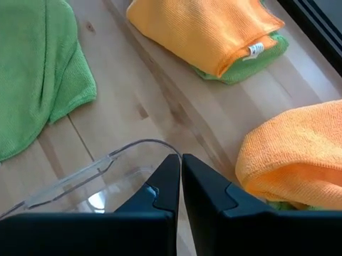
**Advance the TCP 30 cm along its approach direction: would it remain short of the green towel seen at (22, 71)? (Y/N)**
N.

**To line the hand up with the green towel seen at (22, 71), how far left or right, and how far up or down?**
Left: 17.9 cm and up: 2.1 cm.

